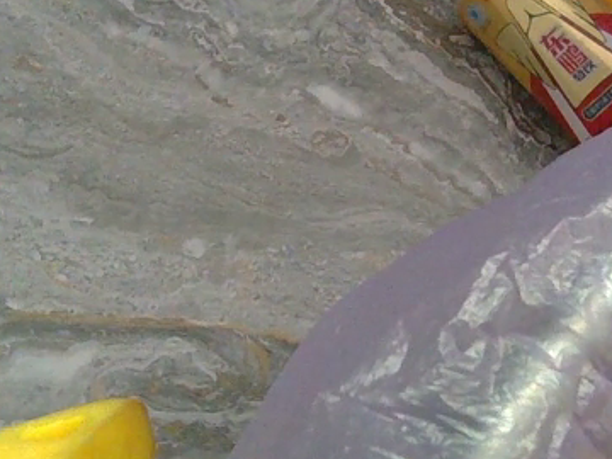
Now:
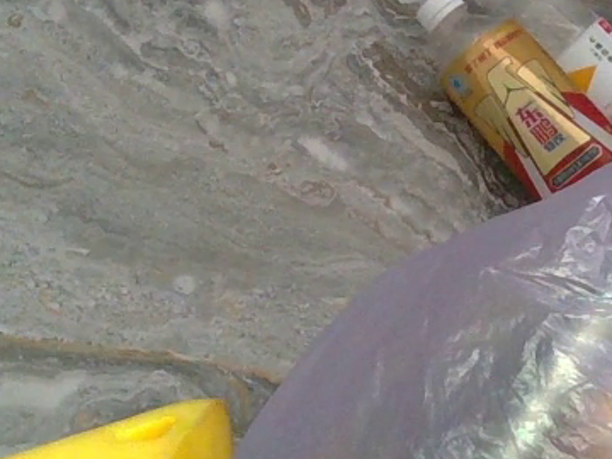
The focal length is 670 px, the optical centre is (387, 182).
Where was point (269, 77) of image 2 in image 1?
[272, 23]
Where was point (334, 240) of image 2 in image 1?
[350, 192]
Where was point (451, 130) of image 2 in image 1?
[473, 65]
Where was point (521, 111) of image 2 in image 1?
[545, 38]
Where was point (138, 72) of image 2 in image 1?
[133, 29]
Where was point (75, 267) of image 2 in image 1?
[80, 237]
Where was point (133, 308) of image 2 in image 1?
[142, 275]
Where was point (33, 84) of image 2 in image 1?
[24, 50]
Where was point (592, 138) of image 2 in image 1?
out of view
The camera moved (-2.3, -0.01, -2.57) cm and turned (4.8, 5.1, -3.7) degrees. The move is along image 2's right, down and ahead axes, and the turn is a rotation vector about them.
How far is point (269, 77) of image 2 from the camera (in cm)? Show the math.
In image 1: (272, 23)
Lens distortion: small
Without the rotation = (272, 23) rotated by (-4.8, -5.1, 3.7) degrees = (221, 70)
Disparity in x = 221 - 269 = -48 px
Pixels from centre = 221 - 387 = -166 px
Depth = (focal length * move right - pixels from centre * move ahead) / disparity = (670 * (-2.3) - (-166) * (-2.57)) / (-48) = (-1541 - 426.62) / (-48) = -1967.62 / (-48) = 41.0 cm
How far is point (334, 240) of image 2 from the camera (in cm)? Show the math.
In image 1: (350, 192)
Lens distortion: small
Without the rotation = (350, 192) rotated by (-4.8, -5.1, 3.7) degrees = (287, 244)
Disparity in x = 287 - 334 = -47 px
Pixels from centre = 287 - 387 = -100 px
Depth = (focal length * move right - pixels from centre * move ahead) / disparity = (670 * (-2.3) - (-100) * (-2.57)) / (-47) = (-1541 - 257) / (-47) = -1798 / (-47) = 38.3 cm
